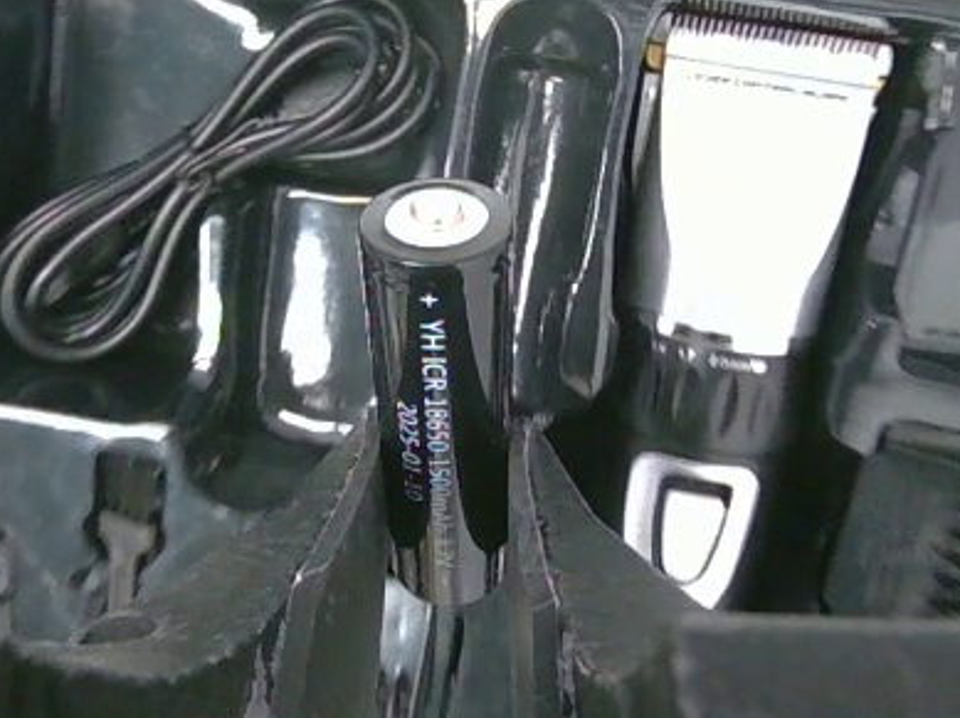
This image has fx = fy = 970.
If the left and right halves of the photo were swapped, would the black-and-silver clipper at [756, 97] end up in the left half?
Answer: yes
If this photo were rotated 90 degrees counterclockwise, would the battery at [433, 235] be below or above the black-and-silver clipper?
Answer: below
